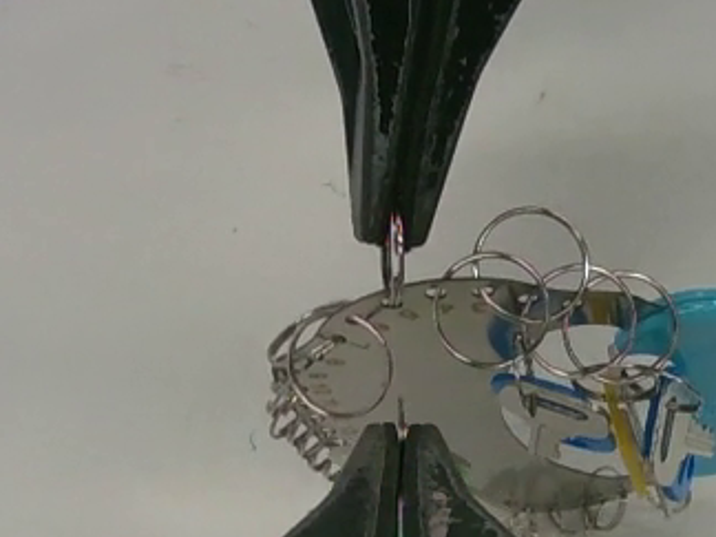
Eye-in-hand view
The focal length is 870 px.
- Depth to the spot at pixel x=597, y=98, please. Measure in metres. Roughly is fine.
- 0.40 metres
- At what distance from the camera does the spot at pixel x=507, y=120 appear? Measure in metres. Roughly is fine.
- 0.41 metres
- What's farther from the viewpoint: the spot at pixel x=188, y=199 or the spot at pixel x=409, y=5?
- the spot at pixel x=188, y=199
